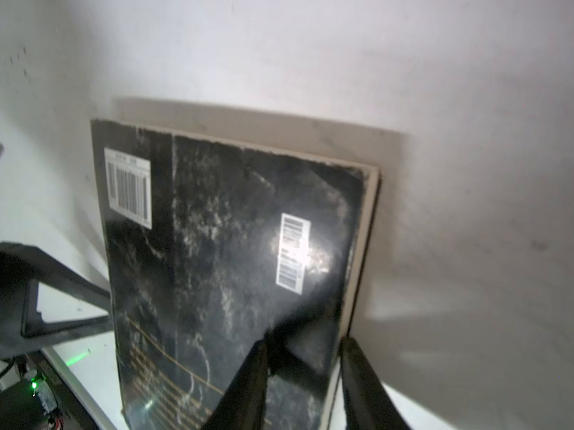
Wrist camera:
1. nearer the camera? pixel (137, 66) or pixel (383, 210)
pixel (383, 210)
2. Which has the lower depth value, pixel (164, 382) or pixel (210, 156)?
pixel (210, 156)
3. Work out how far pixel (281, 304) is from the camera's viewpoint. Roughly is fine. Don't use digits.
eighty-seven millimetres
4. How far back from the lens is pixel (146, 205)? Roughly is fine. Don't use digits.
one hundred fifteen millimetres
